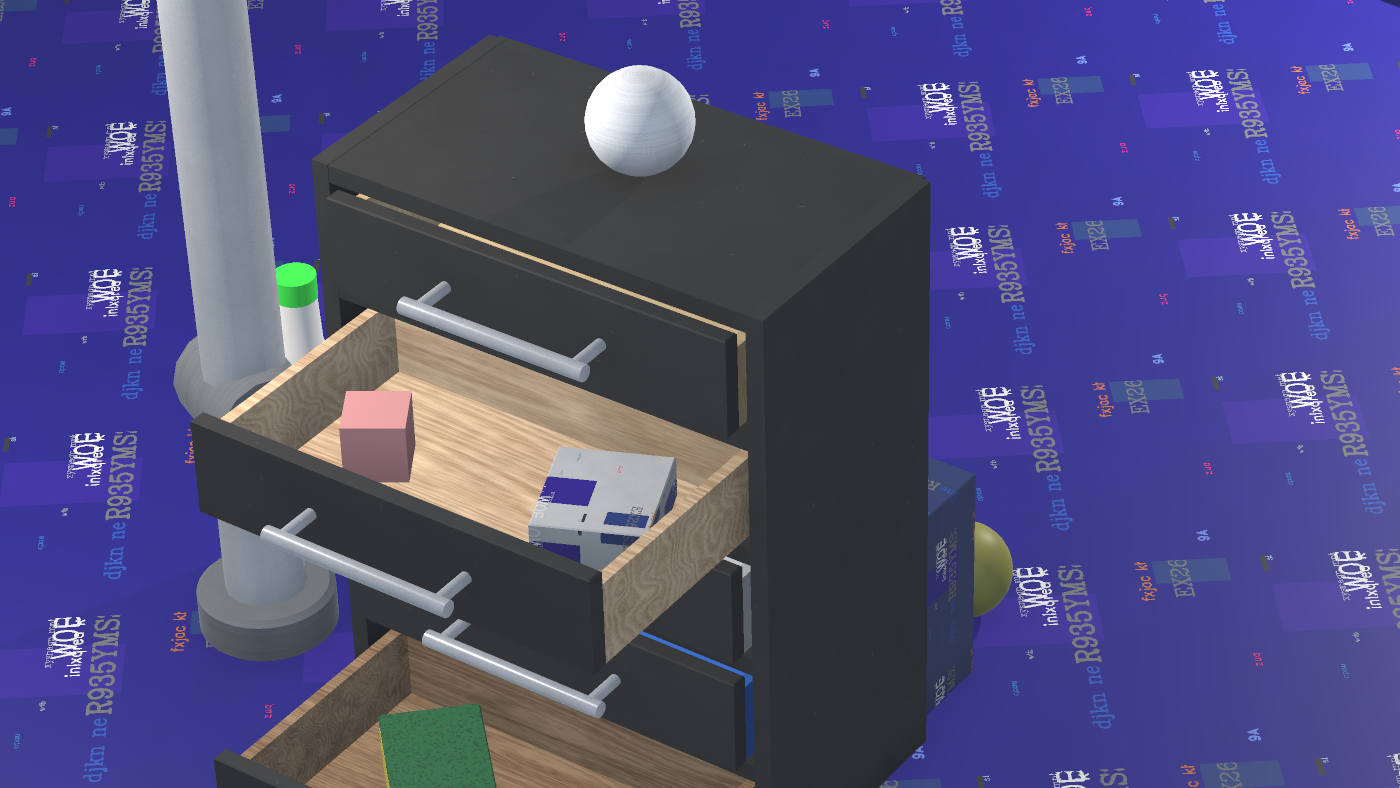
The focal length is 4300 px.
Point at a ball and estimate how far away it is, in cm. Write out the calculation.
Pixel: (640, 120)
Edges: (640, 65), (640, 176)
Span in pixels = 176 − 65 = 111 px
Real span ≈ 6.6 cm
Depth = focal length × real span ÷ span in pixels = 4300 × 6.6 ÷ 111 = 255.7 cm
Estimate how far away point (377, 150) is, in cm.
262.7
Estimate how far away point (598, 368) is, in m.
2.54
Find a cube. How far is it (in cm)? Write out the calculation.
Pixel: (378, 435)
Edges: (377, 391), (377, 481)
Span in pixels = 481 − 391 = 90 px
Real span ≈ 5.5 cm
Depth = focal length × real span ÷ span in pixels = 4300 × 5.5 ÷ 90 = 262.8 cm
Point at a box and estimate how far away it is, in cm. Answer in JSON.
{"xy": [601, 503], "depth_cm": 254.9}
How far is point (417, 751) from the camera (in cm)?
275.2
